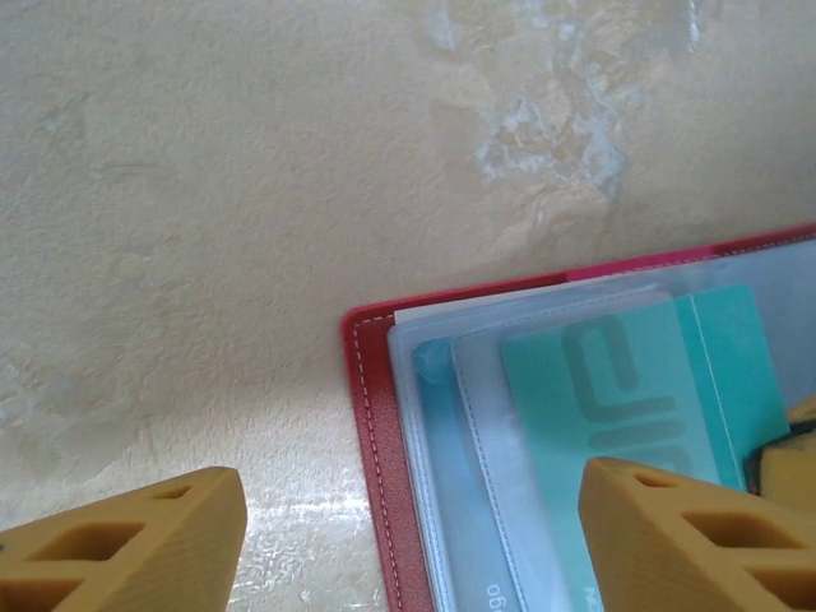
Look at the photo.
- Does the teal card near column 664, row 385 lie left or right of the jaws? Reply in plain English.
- In the photo, the teal card near column 664, row 385 is found to the right of the gripper.
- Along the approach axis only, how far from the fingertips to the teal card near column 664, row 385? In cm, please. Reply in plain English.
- Depth-wise, along the approach, the teal card near column 664, row 385 lies in front of the fingers by 3.2 centimeters.
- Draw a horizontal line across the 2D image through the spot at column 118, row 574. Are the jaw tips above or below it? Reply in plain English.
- In the 2D image, the jaw tips are above the spot at column 118, row 574.
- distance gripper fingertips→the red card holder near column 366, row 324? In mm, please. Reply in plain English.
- From the fingertips, the distance to the red card holder near column 366, row 324 comes to 41 millimeters.
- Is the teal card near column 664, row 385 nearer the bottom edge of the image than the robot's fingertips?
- No.
